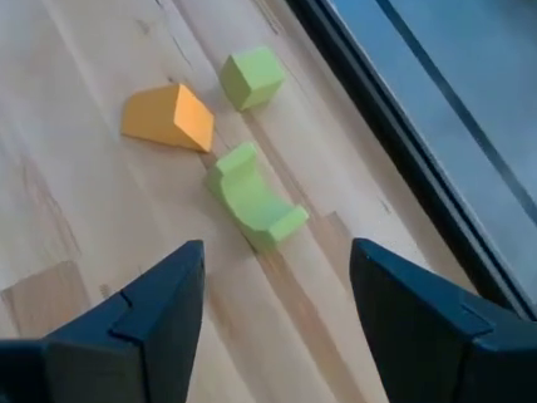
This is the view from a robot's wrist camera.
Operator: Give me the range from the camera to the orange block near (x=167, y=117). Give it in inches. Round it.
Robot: 10in
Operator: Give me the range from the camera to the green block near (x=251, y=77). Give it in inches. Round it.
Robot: 11in
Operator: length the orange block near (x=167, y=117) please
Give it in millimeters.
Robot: 57mm
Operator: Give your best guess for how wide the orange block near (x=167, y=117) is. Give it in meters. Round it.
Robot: 0.04m
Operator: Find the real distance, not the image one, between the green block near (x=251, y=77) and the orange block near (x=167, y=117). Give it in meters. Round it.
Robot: 0.07m
